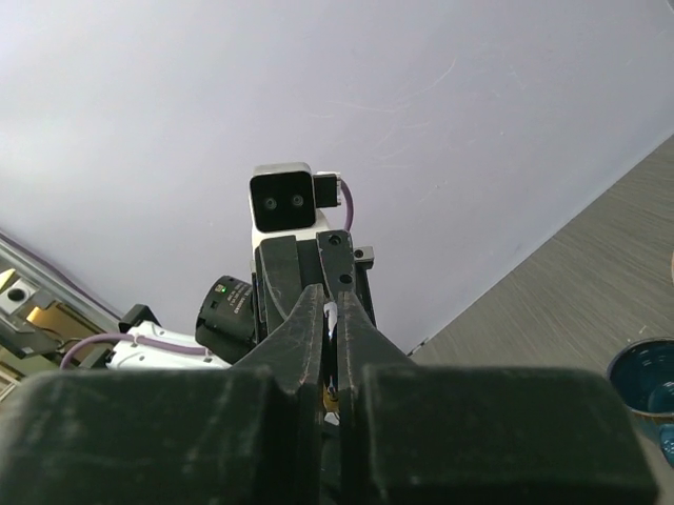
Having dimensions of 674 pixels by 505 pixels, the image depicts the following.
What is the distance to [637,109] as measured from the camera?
648 mm

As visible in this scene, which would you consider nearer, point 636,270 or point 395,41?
point 636,270

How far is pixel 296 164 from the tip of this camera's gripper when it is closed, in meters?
0.158

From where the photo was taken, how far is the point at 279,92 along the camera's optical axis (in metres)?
0.633

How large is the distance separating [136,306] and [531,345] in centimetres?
49.4

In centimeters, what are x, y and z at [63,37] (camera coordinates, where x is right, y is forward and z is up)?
(-40.4, 59.9, 31.6)

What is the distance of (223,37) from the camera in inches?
23.73

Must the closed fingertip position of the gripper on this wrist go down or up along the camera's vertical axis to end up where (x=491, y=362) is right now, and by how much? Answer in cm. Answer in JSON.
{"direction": "down", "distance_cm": 13.5}

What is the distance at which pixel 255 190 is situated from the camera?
27.2 centimetres

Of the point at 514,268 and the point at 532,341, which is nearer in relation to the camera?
the point at 532,341

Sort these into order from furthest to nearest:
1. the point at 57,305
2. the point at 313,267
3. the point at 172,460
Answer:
the point at 57,305
the point at 313,267
the point at 172,460

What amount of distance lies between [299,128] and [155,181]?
0.256 meters

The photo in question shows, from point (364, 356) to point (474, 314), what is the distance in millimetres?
628

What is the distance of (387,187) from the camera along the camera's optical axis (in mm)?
690

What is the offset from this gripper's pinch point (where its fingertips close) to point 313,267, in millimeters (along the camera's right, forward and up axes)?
(-12, 99, 9)

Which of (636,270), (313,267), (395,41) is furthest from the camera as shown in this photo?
(395,41)

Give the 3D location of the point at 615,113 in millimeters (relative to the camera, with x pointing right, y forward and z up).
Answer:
(441, 649, 221)

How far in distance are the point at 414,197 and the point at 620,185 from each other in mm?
305

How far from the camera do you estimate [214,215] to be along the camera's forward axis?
0.704 metres

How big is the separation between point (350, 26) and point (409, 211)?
0.301m

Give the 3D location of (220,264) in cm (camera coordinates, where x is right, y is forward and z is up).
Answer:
(-21.1, 73.7, -2.3)

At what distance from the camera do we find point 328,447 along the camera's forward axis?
0.481 m

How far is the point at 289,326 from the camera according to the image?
0.343 ft

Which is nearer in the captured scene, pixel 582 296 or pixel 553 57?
pixel 582 296

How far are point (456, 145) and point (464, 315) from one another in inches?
10.99

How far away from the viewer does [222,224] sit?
0.710 meters

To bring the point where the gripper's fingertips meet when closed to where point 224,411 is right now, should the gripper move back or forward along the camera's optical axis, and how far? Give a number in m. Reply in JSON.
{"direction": "back", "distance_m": 0.112}
